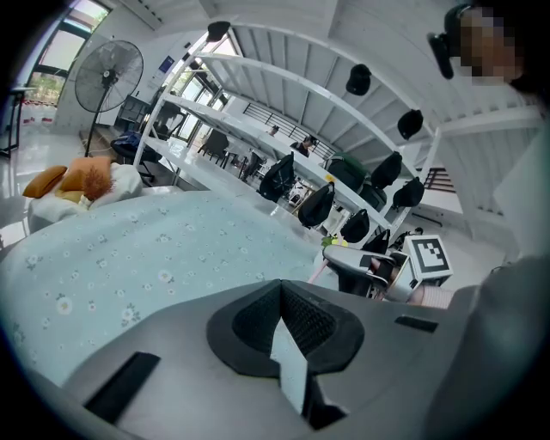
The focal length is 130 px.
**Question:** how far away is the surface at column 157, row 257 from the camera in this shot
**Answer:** Estimated at 0.166 m.

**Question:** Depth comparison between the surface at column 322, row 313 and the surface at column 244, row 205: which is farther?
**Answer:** I'd go with the surface at column 244, row 205.

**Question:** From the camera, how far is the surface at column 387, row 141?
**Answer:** Somewhere near 0.570 m.

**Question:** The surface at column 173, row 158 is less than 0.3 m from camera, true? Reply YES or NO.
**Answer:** NO

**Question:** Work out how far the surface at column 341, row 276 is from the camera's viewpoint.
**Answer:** It's about 0.205 m away.

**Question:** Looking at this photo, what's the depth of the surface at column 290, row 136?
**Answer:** 5.159 m or so.

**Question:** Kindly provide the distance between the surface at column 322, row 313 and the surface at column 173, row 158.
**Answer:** Straight line: 1.049 m.

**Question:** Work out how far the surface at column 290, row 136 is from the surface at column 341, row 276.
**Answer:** Approximately 6.228 m.

